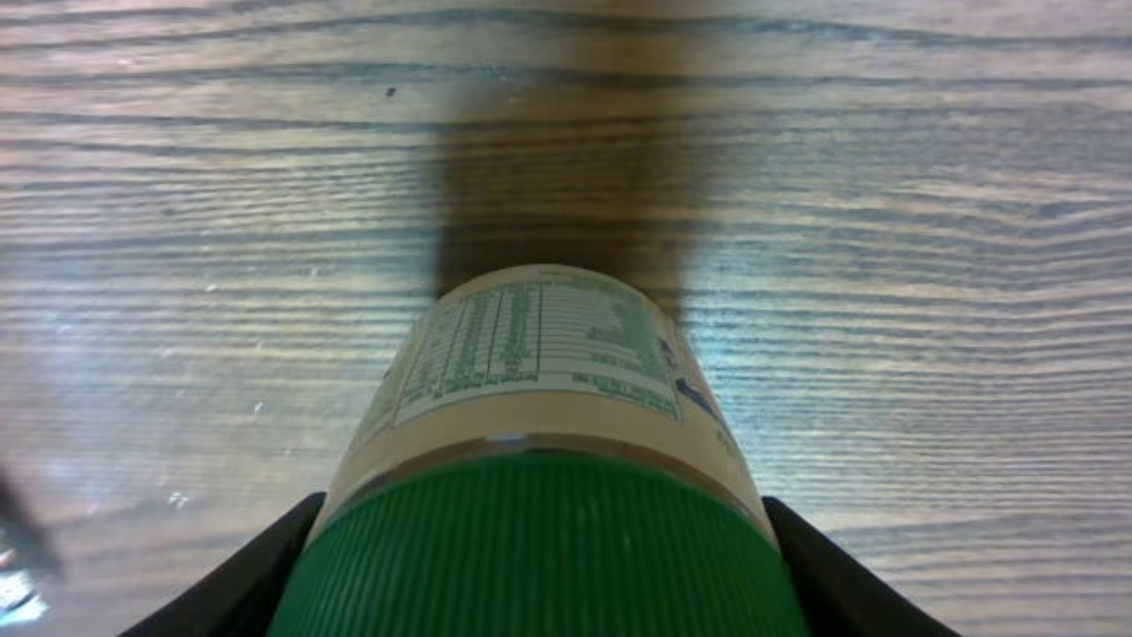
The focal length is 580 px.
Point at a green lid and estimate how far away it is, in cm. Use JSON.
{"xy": [556, 545], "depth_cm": 5.5}
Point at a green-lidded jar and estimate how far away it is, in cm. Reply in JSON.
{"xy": [543, 506], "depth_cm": 5.9}
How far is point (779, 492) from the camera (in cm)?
15.9
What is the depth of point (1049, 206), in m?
0.113
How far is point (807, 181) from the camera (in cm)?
11.4
